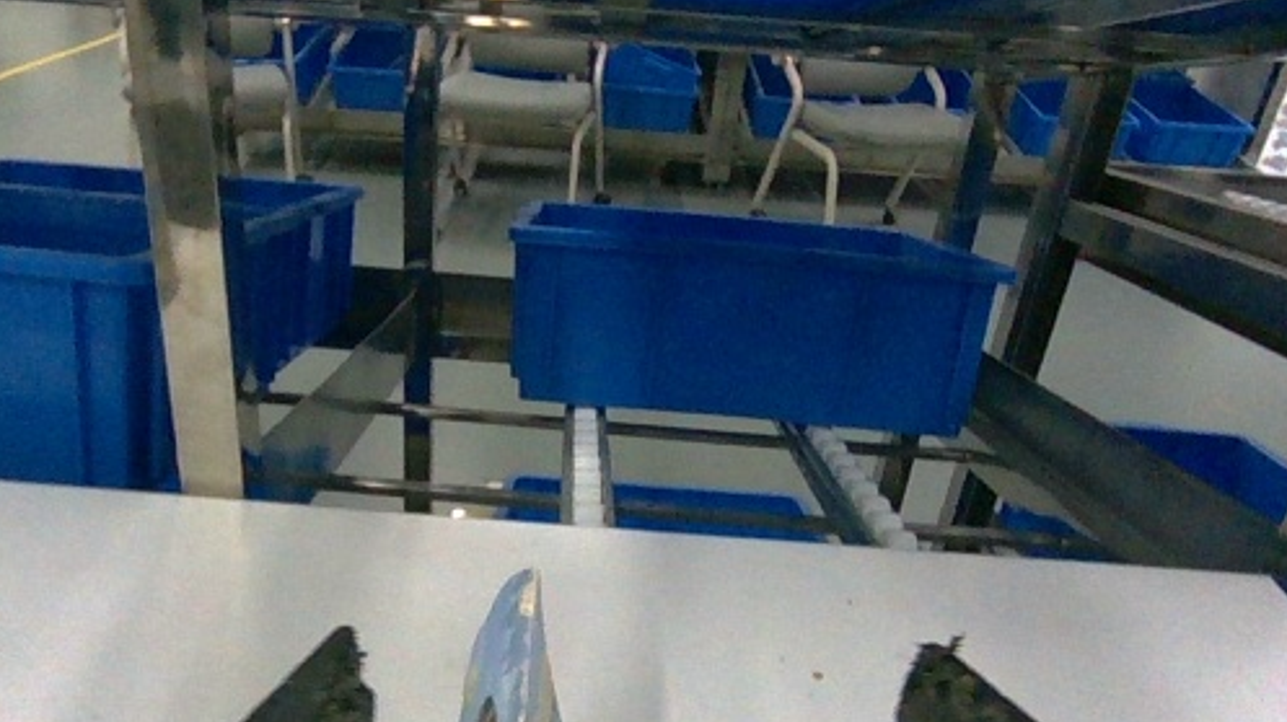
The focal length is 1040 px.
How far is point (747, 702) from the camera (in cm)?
48.9
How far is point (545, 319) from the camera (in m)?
1.01
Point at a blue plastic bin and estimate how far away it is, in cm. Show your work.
Pixel: (671, 311)
Endpoints: (516, 299), (980, 337)
Size in pixels = √((980 − 516)² + (337 − 299)²) = 466 px
Actual size ≈ 45.0 cm
Depth = focal length × actual size / size in pixels = 1040 × 45.0 / 466 = 100.4 cm
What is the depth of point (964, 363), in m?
1.01
